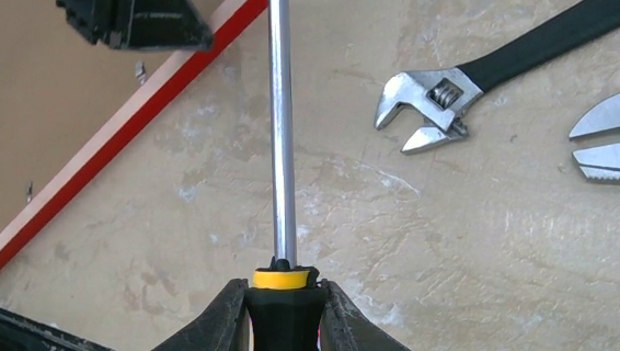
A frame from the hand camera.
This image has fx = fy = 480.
Check whether point column 270, row 200 lies at a greater depth than point column 73, row 47.
Answer: Nope.
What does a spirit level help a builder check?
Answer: It helps check whether a surface is perfectly horizontal or vertical.
Which is farther from the spot the photo was taken from, point column 48, row 191 or point column 216, row 157?
Answer: Point column 48, row 191.
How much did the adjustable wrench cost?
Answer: The photo can't tell us what the wrench cost.
So is the black-and-yellow screwdriver at column 280, row 104 further from the camera than 7 centimetres, would you say?
Answer: Yep.
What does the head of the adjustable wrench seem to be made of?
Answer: Shiny metal, probably steel.
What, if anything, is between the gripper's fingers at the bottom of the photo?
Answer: The gripper's fingers are around the black and yellow handle of a tool with a long metal shaft.
